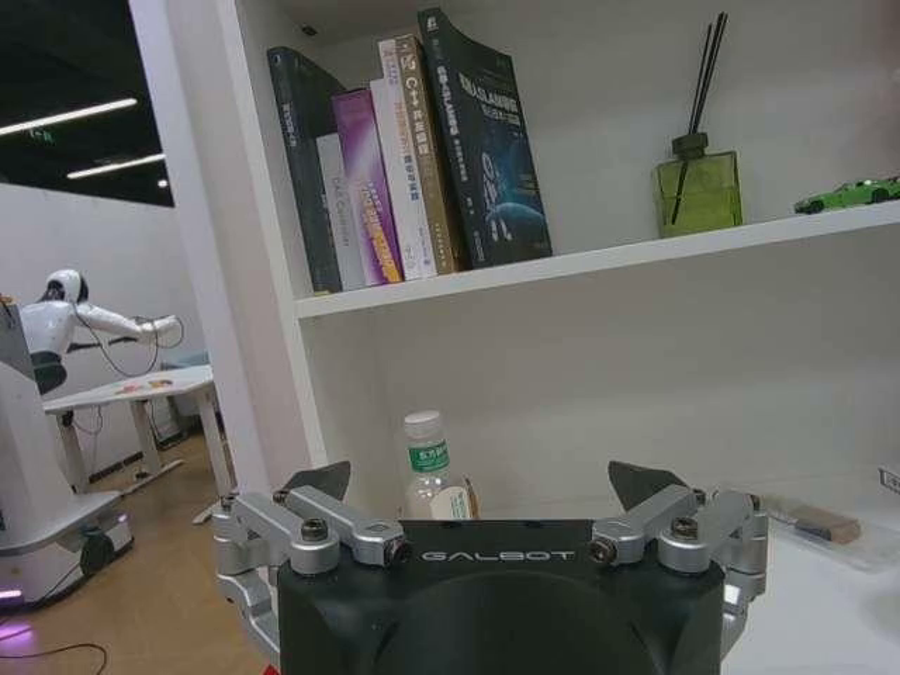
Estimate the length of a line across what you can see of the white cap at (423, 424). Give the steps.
Actual size ≈ 3.7 cm
Edges: (406, 427), (441, 423)
Apparent size = √((441 - 406)² + (427 - 423)²) = 35 px
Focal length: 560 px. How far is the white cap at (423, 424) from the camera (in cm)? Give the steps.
Distance = focal length · actual size / apparent size = 560 · 3.7 / 35 = 59.2 cm
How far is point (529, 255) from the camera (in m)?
0.651
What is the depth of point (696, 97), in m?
0.669
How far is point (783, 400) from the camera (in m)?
0.728
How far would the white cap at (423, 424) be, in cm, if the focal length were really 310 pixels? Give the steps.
Distance = focal length · actual size / apparent size = 310 · 3.7 / 35 = 32.8 cm
